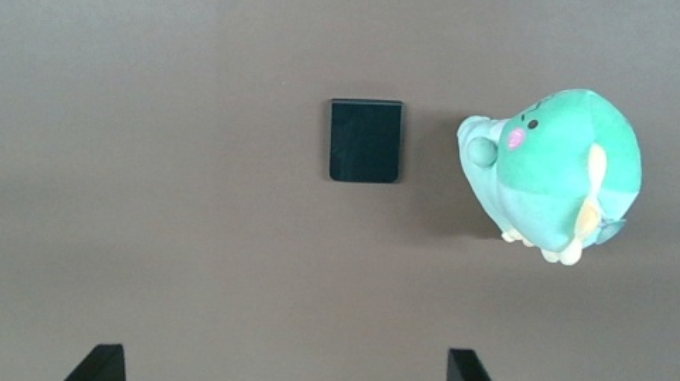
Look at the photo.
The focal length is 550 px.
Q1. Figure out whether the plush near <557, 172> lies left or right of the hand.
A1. right

